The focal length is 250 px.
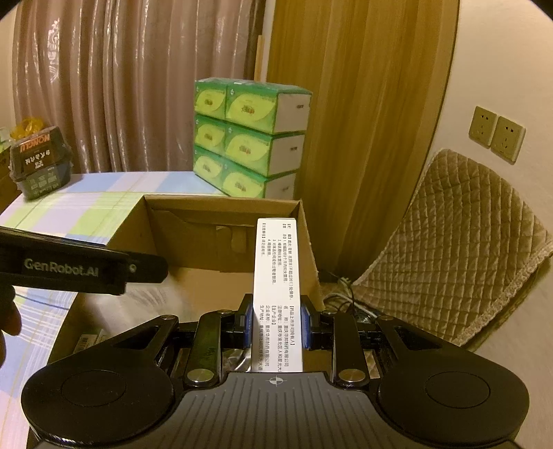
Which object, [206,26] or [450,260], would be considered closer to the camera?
[450,260]

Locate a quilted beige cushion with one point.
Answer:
(460, 242)

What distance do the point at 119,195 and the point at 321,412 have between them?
0.62 m

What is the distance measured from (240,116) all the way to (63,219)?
0.45 meters

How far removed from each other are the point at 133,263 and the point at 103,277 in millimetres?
23

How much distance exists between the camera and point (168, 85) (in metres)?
1.16

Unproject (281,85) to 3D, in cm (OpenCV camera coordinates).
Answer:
(1.2, -25.8, 38.2)

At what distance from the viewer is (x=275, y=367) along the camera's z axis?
10.5 centimetres

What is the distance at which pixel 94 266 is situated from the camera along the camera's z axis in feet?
0.32

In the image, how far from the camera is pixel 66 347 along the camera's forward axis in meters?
0.14

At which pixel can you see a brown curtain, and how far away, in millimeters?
(167,86), 1164 millimeters

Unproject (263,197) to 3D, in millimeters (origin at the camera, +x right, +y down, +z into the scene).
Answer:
(-20, -77, 474)

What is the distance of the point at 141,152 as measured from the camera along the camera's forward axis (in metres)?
1.34

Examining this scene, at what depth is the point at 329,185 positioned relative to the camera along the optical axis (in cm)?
69.5

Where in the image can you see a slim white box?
(277,276)

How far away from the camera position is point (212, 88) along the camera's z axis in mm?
455

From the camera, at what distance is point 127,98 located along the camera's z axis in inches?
44.37

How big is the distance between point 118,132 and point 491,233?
1686 mm

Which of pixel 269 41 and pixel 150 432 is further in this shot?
pixel 269 41

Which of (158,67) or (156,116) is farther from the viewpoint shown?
(156,116)
